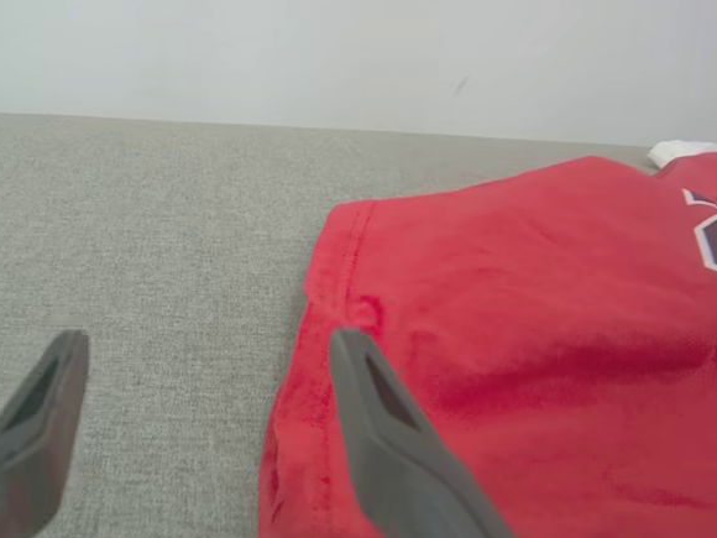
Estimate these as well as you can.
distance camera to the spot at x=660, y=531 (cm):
19.6
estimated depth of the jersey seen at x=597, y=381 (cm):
23.2
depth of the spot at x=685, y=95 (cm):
71.3
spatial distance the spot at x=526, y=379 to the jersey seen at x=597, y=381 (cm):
2.8
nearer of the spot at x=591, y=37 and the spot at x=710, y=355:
spot at x=710, y=355
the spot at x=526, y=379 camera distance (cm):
22.3
